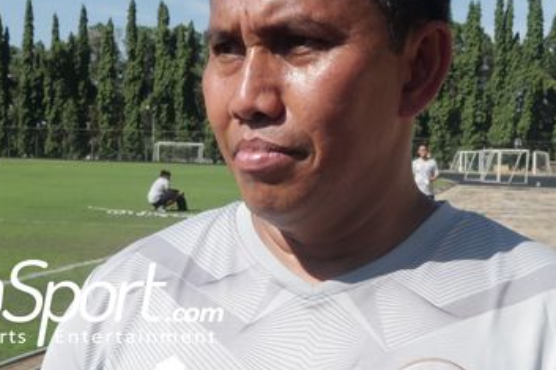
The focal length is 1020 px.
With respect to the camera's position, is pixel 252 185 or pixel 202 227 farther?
pixel 202 227

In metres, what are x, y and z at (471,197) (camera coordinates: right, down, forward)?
(6.97, 0.46, 36.91)

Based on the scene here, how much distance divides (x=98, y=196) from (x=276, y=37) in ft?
93.3

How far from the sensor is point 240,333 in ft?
5.50

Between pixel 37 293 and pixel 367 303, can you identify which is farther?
pixel 37 293

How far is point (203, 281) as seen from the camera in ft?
5.78

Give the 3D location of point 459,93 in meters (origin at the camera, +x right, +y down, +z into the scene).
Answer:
(13.96, -7.03, 79.41)

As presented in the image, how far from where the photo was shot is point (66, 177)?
43234mm

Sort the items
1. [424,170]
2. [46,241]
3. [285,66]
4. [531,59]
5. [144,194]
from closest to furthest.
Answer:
[285,66]
[46,241]
[424,170]
[144,194]
[531,59]

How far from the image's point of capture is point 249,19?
5.27 feet

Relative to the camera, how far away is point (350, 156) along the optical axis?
1.61m

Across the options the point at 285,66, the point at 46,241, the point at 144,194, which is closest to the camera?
the point at 285,66

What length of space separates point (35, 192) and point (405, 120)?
2927cm

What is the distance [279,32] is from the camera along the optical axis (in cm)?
159

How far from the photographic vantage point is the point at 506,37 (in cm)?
8039

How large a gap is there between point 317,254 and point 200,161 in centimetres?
7749

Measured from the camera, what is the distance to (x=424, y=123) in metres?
77.6

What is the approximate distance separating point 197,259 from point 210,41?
39cm

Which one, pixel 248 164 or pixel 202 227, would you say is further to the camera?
pixel 202 227

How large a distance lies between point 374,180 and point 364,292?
183mm

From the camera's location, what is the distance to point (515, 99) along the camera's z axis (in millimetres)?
77653

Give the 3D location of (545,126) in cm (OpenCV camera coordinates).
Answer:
(2053, -446, 7902)

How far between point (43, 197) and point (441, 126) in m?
53.4
